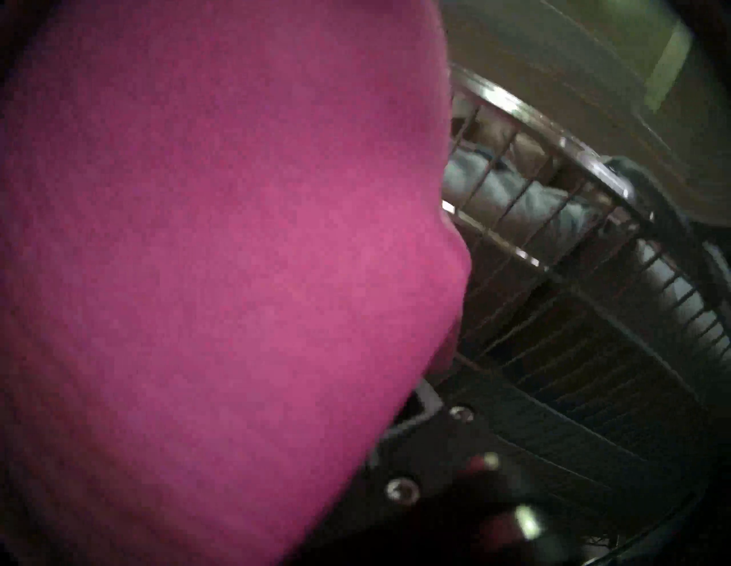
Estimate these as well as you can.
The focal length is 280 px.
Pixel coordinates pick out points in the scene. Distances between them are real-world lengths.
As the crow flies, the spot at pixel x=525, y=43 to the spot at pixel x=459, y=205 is 709 mm.
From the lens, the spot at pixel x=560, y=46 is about 498 mm away.
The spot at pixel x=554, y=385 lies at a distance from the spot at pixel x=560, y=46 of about 759 mm.
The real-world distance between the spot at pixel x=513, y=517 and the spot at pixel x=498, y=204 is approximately 147 mm.
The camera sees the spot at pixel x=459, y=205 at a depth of 156 mm.
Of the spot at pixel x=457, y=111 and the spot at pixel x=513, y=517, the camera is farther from the spot at pixel x=457, y=111.
